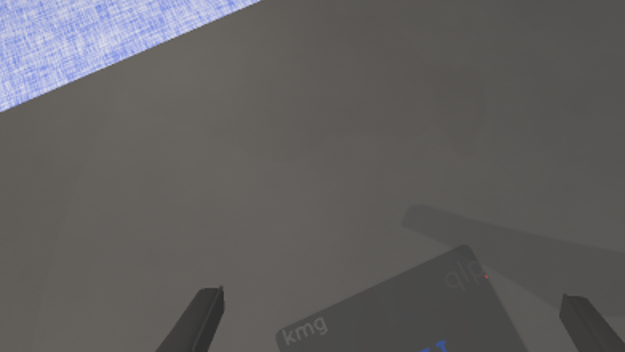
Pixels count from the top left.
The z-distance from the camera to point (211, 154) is 24.1 cm.
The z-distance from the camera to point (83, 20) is 127.7 cm.
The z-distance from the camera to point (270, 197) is 22.9 cm.
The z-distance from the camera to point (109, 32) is 125.4 cm.
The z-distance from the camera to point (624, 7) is 24.7 cm.
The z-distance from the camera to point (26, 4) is 131.4 cm.
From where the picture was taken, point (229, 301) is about 21.4 cm away.
